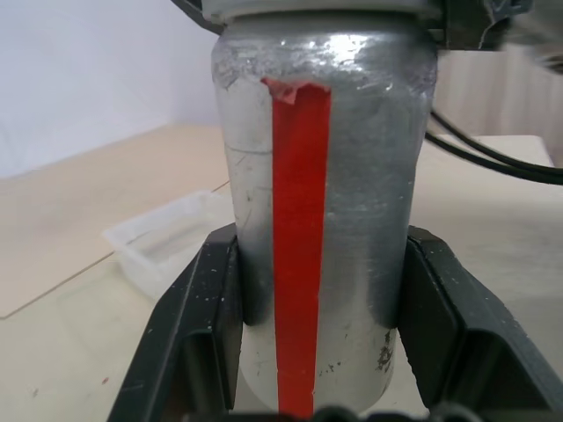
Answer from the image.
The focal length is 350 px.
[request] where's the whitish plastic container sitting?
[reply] it's on the pale tabletop, behind the gripper.
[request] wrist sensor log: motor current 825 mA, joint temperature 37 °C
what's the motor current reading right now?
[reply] the motor current is 825 mA.
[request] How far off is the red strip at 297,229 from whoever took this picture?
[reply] 6.6 centimeters.
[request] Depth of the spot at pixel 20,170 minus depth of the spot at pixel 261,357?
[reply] 47.5 centimeters.
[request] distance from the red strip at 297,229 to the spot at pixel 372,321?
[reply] 3.1 centimeters.
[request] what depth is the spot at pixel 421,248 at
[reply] 7.9 centimeters.
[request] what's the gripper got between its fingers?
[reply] a silvery cylinder-like object with a red strip
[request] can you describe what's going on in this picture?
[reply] a silvery, scuffed cylinder-like object with a red strip down its front sits between two black gripper fingers. behind it there's a pale tabletop with a whitish plastic container on it, and some dark cables run off to the right. the wall at the back is plain and light.
